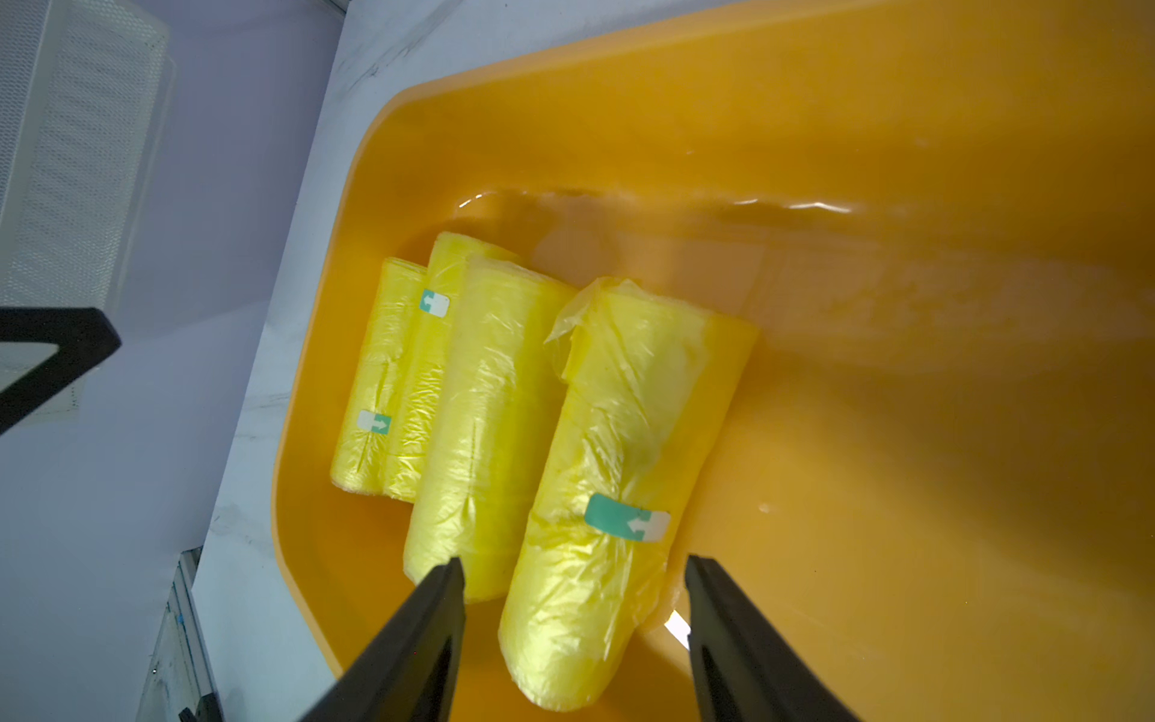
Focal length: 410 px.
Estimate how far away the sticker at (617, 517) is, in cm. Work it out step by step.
Actual size ≈ 2.8 cm
Endpoints: (586, 509), (666, 531)
Size in pixels = √((666 − 586)² + (531 − 509)²) = 83 px
Distance = focal length × actual size / size in pixels = 410 × 2.8 / 83 = 13.8 cm
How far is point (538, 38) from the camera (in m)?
0.26
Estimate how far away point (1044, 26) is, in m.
0.08
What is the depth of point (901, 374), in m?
0.13
